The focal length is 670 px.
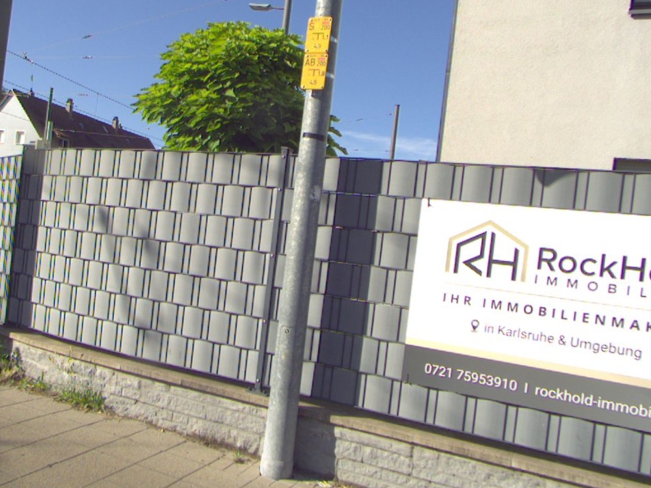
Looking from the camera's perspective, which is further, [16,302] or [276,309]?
[16,302]

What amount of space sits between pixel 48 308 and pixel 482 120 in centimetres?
560

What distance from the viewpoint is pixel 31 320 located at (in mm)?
5094

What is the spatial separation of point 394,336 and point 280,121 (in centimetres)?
290

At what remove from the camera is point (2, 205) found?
18.5 feet

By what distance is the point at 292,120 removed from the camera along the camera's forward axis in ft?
20.7

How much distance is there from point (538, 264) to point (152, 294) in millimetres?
2387

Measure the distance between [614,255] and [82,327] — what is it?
11.2ft

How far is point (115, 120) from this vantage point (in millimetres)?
67794

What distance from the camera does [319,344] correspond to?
4.13 metres

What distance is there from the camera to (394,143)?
39147mm

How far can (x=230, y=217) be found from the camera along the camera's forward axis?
4.30 metres

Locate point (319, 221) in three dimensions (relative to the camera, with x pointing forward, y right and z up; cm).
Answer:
(399, -5, 13)

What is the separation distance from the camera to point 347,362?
4040mm

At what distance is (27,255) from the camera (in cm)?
519

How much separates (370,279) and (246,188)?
968 millimetres

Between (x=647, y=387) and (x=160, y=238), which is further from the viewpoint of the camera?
(x=160, y=238)

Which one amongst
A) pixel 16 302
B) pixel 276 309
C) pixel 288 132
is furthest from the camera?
pixel 288 132

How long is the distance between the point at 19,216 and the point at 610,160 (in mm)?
6277

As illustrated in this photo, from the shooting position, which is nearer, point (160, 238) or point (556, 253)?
point (556, 253)

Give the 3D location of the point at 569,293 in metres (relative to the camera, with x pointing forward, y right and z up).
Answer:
(3.74, 1.21, -0.24)

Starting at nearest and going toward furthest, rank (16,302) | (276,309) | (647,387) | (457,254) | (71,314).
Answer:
(647,387), (457,254), (276,309), (71,314), (16,302)

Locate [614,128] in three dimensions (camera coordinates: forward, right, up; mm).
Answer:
(8100, 3077, 1217)
